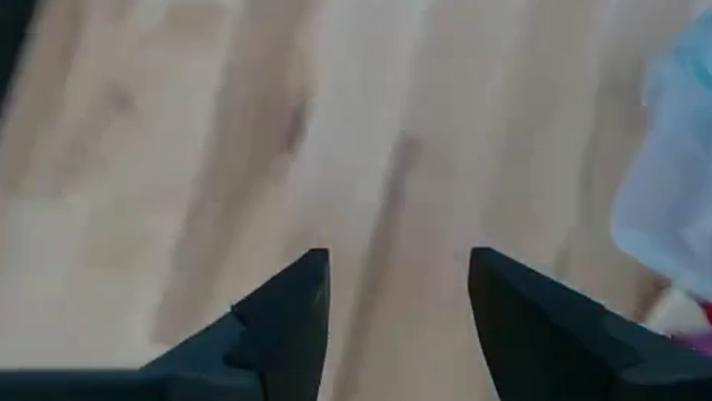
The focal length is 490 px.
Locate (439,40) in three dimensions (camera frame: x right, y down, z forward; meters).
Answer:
(0.045, -0.087, 0.263)

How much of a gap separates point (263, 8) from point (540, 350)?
241mm

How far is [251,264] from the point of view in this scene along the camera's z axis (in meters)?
0.243

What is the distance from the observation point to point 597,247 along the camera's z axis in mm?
250

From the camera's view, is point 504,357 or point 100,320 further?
point 100,320

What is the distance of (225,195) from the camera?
0.248m

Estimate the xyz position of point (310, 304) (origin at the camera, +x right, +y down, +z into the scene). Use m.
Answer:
(-0.007, 0.017, 0.080)

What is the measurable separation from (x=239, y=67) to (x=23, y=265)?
145mm

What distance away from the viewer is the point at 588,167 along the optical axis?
256 millimetres

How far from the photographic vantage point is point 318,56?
261mm

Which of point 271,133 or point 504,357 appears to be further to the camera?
point 271,133

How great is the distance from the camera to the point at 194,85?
256 millimetres

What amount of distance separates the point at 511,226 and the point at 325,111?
11.3cm

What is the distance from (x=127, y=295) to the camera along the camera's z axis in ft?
0.785

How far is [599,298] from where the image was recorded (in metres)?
0.245

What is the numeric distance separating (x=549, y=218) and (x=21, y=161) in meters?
0.271

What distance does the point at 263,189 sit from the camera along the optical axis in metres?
0.249

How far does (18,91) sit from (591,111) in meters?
0.301

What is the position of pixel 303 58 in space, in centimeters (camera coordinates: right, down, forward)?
(-2.8, -7.6, 26.0)

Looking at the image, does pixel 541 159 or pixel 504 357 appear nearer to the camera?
pixel 504 357

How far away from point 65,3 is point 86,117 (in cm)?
6.6
